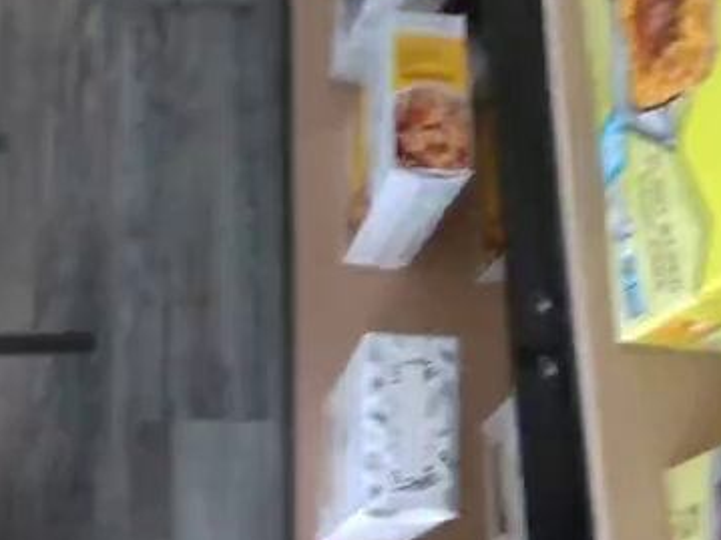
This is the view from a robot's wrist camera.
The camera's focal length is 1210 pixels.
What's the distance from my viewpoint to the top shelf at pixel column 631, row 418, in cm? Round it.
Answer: 35 centimetres
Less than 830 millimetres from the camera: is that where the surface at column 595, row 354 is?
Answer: yes
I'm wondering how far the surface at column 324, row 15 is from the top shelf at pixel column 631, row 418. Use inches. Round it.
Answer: 33 inches
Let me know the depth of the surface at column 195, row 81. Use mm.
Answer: 1175 millimetres
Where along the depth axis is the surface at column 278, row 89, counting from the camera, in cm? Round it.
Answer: 119 centimetres
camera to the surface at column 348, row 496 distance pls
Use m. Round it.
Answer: 0.84 metres
